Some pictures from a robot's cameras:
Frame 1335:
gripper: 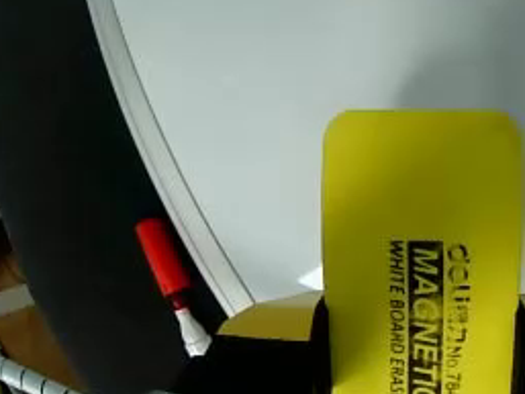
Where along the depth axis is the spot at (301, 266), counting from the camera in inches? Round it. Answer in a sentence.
In this image, the depth of the spot at (301, 266) is roughly 7 inches.
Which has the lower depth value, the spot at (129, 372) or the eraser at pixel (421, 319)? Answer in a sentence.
Of the spot at (129, 372) and the eraser at pixel (421, 319), the shallower in depth is the eraser at pixel (421, 319).
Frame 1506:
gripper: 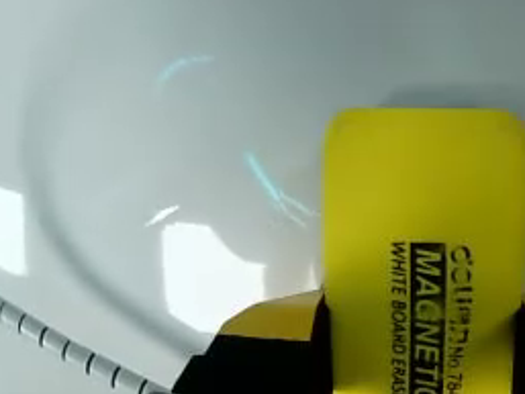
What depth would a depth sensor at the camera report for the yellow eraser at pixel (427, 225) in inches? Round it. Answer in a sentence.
The camera is separated from the yellow eraser at pixel (427, 225) by 4 inches.
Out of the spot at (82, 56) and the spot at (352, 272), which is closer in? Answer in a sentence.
Between the spot at (352, 272) and the spot at (82, 56), the nearer to the camera turns out to be the spot at (352, 272).
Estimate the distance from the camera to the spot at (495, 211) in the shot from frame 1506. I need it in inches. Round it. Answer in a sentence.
The picture puts the spot at (495, 211) in the shot from frame 1506 at a depth of 3 inches.
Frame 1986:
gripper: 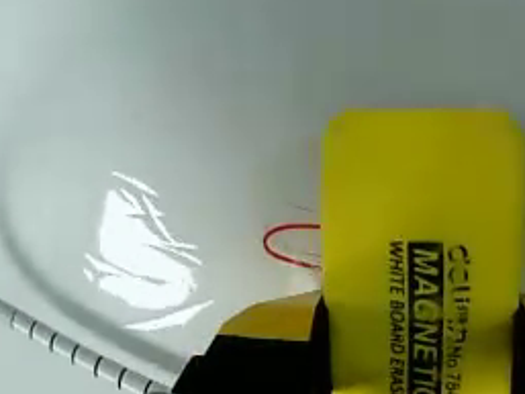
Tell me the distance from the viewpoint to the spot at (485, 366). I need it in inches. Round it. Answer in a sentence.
The spot at (485, 366) appears at a camera distance of 3 inches.
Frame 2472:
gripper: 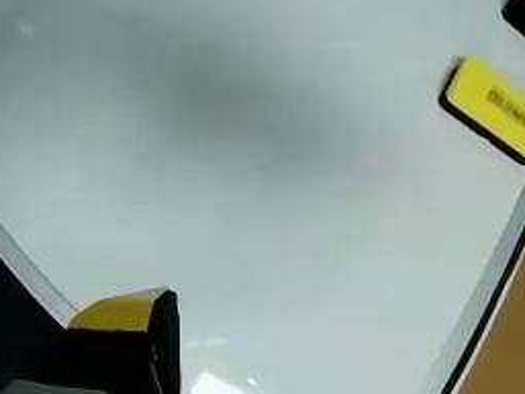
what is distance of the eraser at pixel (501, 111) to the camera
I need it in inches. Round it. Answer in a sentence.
From where the picture was taken, the eraser at pixel (501, 111) is about 13 inches away.
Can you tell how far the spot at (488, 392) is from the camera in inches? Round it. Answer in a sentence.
The range from the camera to the spot at (488, 392) is 42 inches.
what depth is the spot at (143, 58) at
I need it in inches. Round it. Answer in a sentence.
The z-distance from the camera to the spot at (143, 58) is 13 inches.
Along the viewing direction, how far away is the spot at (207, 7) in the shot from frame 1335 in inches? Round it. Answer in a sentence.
From where the picture was taken, the spot at (207, 7) in the shot from frame 1335 is about 8 inches away.
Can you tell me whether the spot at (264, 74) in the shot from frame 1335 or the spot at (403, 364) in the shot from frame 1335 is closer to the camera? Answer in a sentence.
Comparing the spot at (264, 74) in the shot from frame 1335 with the spot at (403, 364) in the shot from frame 1335, the nearer to the camera is the spot at (403, 364) in the shot from frame 1335.
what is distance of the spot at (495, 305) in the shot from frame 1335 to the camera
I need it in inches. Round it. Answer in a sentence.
The spot at (495, 305) in the shot from frame 1335 lies at roughly 3 inches from the camera.
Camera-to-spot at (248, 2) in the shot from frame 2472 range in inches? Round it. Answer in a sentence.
The spot at (248, 2) in the shot from frame 2472 sits 13 inches from the camera.
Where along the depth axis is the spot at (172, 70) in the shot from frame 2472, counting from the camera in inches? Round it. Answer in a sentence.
The spot at (172, 70) in the shot from frame 2472 lies at roughly 13 inches from the camera.
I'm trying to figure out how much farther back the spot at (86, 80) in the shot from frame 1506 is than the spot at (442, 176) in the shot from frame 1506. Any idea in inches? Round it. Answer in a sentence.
Measured from the camera, the spot at (86, 80) in the shot from frame 1506 sits behind the spot at (442, 176) in the shot from frame 1506 by 3 inches.
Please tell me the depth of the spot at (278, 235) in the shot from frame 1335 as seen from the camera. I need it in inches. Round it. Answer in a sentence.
Along the camera's viewing axis, the spot at (278, 235) in the shot from frame 1335 is 7 inches out.
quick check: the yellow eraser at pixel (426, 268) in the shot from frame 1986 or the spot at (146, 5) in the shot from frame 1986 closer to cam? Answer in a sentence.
From the camera's viewpoint, the closer of the yellow eraser at pixel (426, 268) in the shot from frame 1986 and the spot at (146, 5) in the shot from frame 1986 is the yellow eraser at pixel (426, 268) in the shot from frame 1986.
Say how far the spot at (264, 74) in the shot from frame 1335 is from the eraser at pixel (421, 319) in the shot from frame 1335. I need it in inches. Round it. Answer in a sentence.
As the crow flies, the spot at (264, 74) in the shot from frame 1335 to the eraser at pixel (421, 319) in the shot from frame 1335 is 5 inches.
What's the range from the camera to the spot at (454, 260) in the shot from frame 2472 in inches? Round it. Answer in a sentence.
Relative to the camera, the spot at (454, 260) in the shot from frame 2472 sits at a depth of 13 inches.
